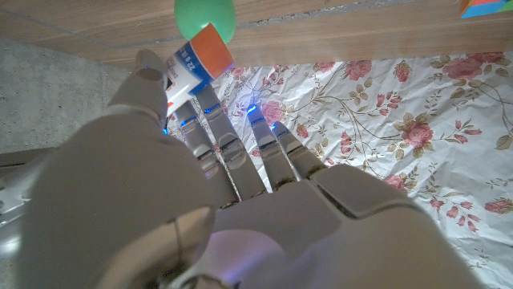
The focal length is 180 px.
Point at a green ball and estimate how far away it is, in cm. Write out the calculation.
Pixel: (196, 12)
Edges: (175, 21), (236, 21)
Size in the image = 236 - 175 = 61 px
Real size ≈ 6.6 cm
Distance = focal length * real size / size in the image = 180 * 6.6 / 61 = 19.5 cm
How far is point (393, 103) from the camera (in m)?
0.45
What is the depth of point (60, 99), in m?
0.57
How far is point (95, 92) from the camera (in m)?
0.65
